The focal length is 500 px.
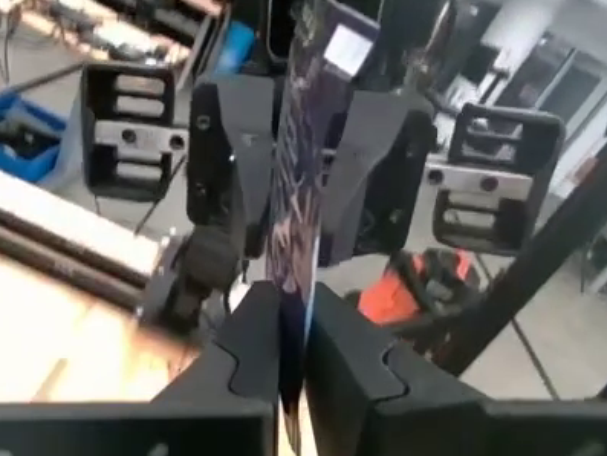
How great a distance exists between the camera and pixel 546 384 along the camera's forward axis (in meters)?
3.16

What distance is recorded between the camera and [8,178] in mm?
761

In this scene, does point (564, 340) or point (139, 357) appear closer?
point (139, 357)

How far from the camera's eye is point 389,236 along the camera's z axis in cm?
19.8

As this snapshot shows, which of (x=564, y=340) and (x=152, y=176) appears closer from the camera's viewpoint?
(x=152, y=176)

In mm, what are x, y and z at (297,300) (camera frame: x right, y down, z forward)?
(-1, 13, 89)

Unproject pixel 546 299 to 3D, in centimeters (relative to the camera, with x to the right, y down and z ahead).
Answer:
(203.9, 60.2, 445.1)

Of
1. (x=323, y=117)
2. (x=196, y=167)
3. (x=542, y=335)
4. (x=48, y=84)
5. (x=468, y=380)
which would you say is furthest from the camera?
(x=542, y=335)

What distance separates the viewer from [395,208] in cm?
19.4

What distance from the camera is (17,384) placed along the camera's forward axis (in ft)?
1.64

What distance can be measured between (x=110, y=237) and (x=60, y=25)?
1374 millimetres

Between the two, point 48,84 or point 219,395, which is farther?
point 48,84

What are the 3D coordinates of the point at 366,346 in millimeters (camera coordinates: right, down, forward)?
(9, 18, 76)

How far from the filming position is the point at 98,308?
650 mm

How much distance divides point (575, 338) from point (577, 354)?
0.909 ft

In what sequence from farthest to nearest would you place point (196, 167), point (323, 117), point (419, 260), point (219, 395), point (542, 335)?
point (542, 335) > point (419, 260) > point (196, 167) > point (323, 117) > point (219, 395)

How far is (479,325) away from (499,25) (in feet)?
14.82

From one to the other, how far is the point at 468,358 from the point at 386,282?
1608 millimetres

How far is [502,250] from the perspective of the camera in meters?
0.20

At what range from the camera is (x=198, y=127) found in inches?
7.19

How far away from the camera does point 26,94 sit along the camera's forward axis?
2.83 m

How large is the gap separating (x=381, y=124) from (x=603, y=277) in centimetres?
584.0

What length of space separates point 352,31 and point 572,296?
5.40 m
